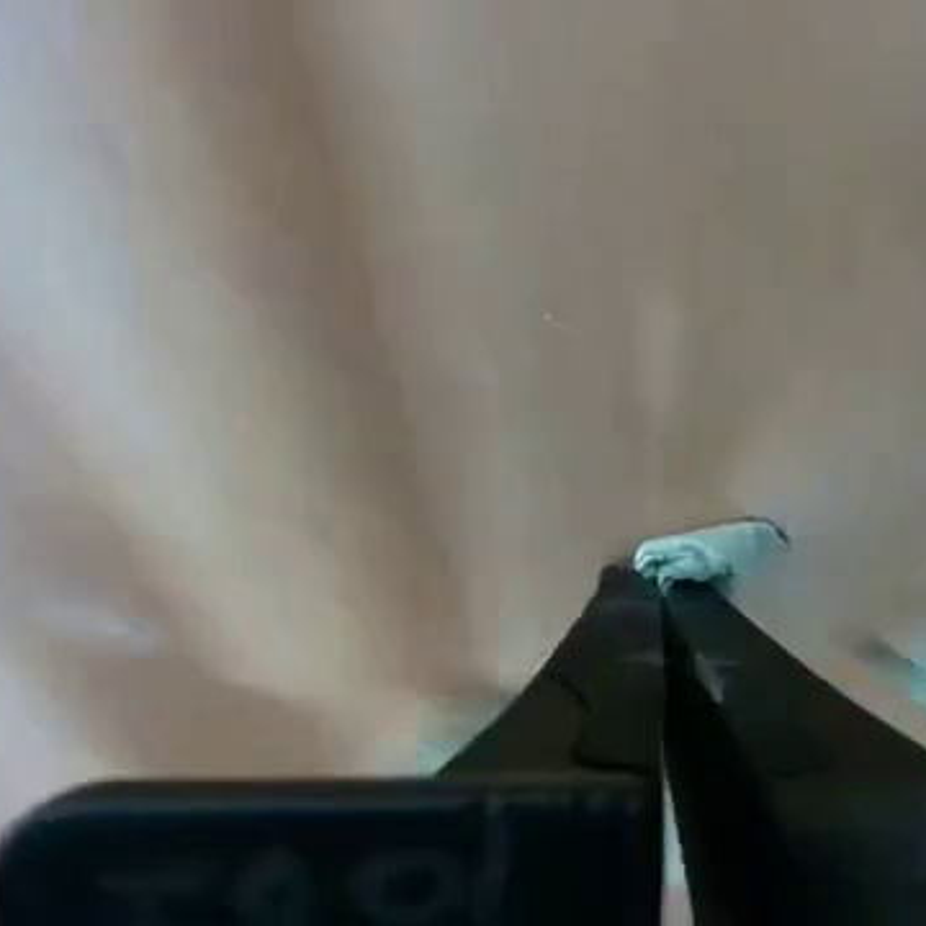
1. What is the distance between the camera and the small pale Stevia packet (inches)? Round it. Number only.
4
